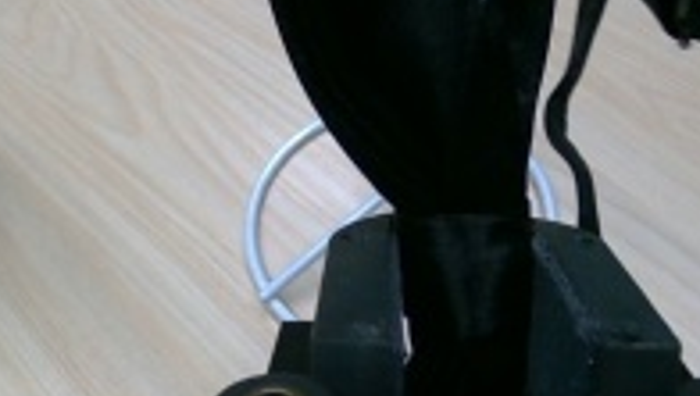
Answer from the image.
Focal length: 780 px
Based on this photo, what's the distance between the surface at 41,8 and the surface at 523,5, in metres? That's roughly 0.398 metres.
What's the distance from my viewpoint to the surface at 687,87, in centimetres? It's about 37.2 centimetres away.
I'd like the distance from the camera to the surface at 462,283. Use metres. Looks like 0.096 metres.
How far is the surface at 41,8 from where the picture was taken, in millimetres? Around 437 millimetres.
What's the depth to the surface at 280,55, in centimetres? Roughly 40.4 centimetres from the viewpoint.
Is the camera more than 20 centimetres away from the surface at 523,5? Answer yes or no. No.
